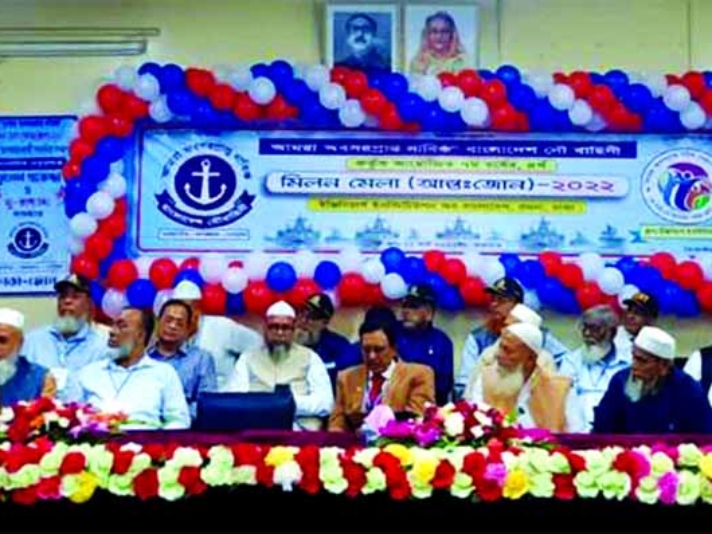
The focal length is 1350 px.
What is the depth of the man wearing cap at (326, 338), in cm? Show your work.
Edges: (305, 300), (356, 364)
Actual span ≈ 35.4 cm
Apparent span = √((356 - 305)² + (364 - 300)²) = 82 px
Distance from the camera = focal length × actual span / apparent span = 1350 × 35.4 / 82 = 582.8 cm
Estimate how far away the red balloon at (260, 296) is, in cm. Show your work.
Edges: (246, 310), (270, 288)
Actual span ≈ 14.9 cm
Apparent span = √((270 - 246)² + (310 - 288)²) = 33 px
Distance from the camera = focal length × actual span / apparent span = 1350 × 14.9 / 33 = 609.5 cm
